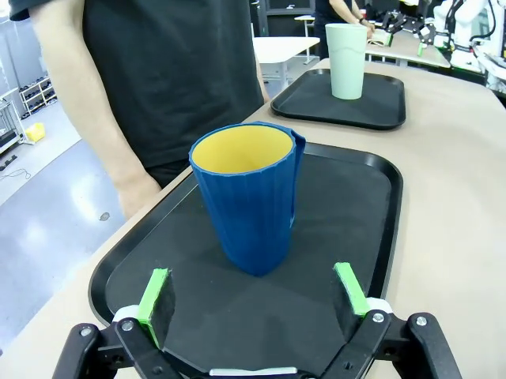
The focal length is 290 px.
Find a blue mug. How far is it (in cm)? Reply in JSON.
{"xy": [258, 216], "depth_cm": 20.8}
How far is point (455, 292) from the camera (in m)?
0.206
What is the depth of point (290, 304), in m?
0.227
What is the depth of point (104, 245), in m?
0.309
